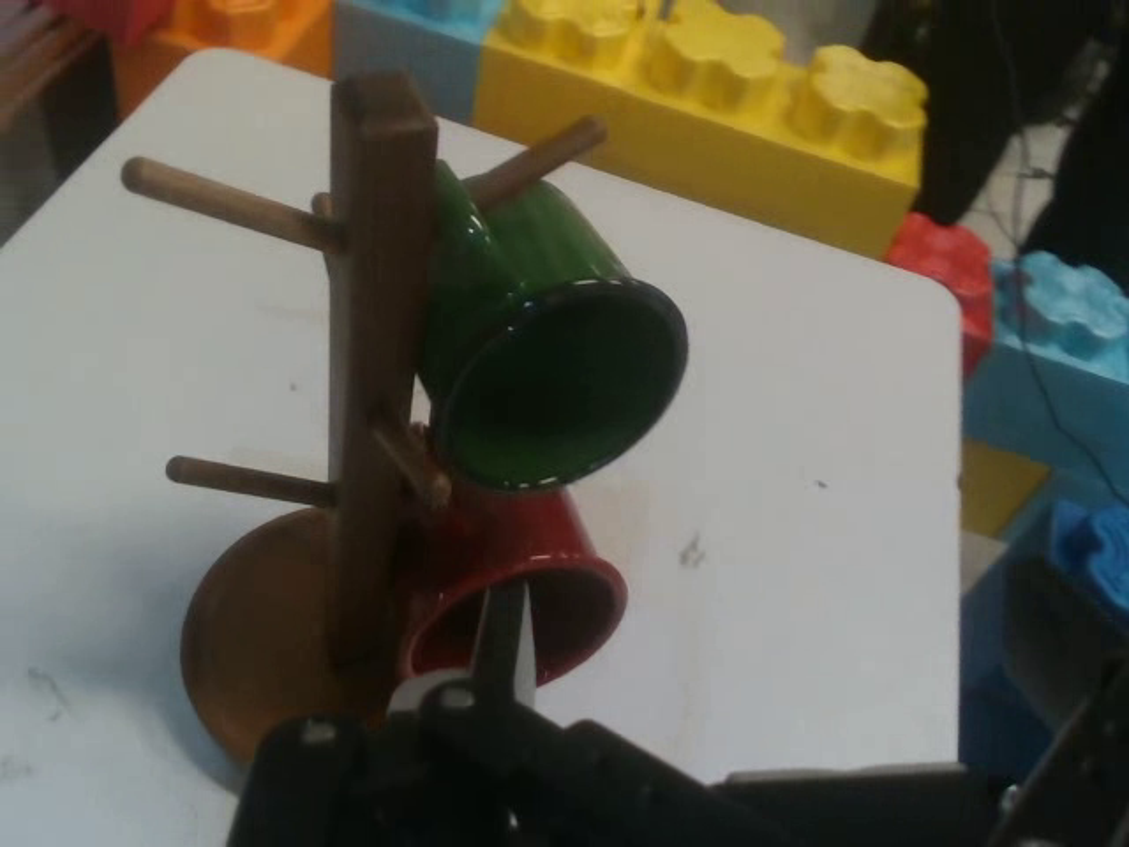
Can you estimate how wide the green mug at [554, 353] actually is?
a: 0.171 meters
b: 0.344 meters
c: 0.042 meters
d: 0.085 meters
d
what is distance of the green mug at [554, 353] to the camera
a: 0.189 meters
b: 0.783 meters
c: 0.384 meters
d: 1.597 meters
c
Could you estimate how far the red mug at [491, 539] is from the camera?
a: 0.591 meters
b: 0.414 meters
b
